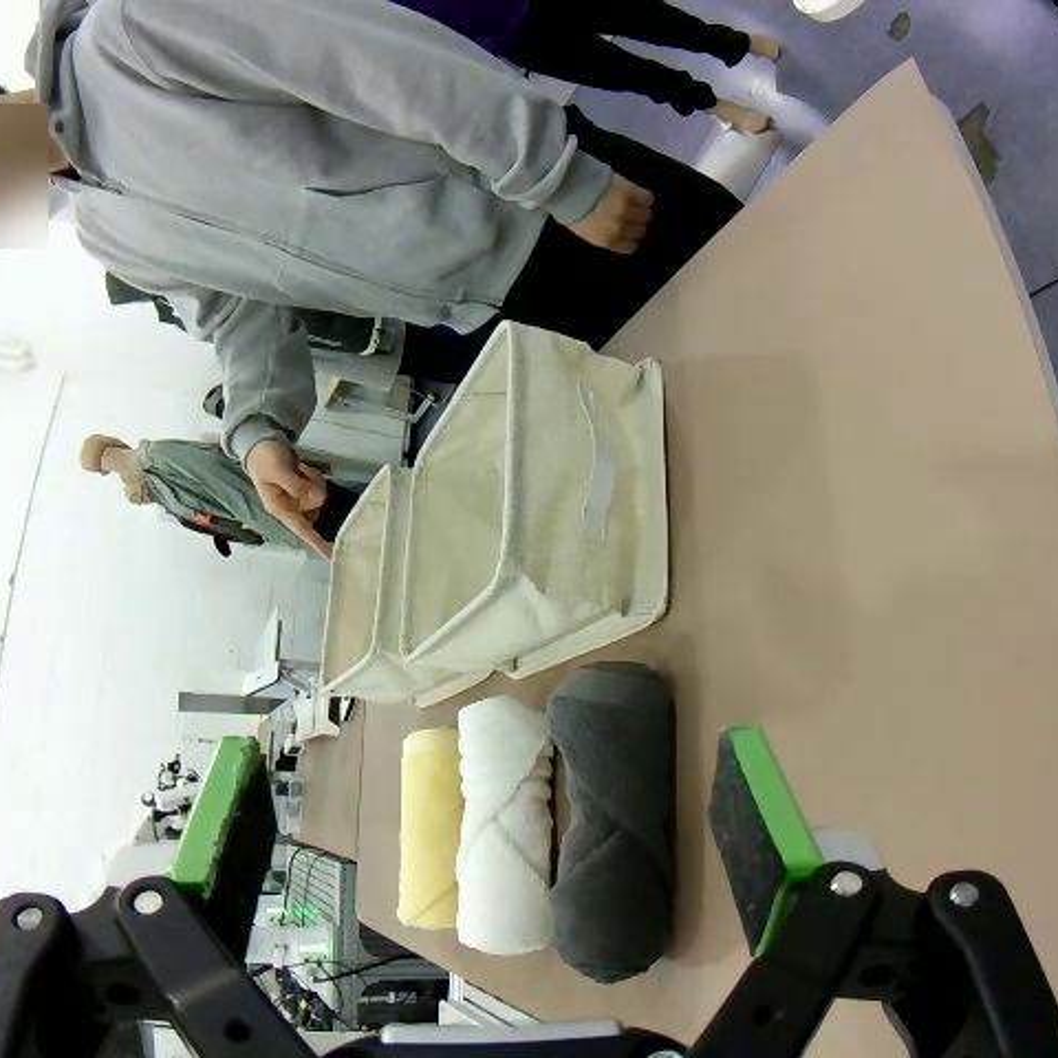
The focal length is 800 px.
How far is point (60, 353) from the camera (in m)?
5.644
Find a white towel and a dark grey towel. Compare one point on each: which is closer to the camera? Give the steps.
White towel: pixel (508, 750), depth: about 64.1 cm
Dark grey towel: pixel (609, 715), depth: about 50.8 cm
Compare the depths: 50.8 < 64.1
Closer to the camera: dark grey towel
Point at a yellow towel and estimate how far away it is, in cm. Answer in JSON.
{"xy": [433, 803], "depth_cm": 79.6}
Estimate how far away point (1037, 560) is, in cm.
29.9
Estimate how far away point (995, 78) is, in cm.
118.9
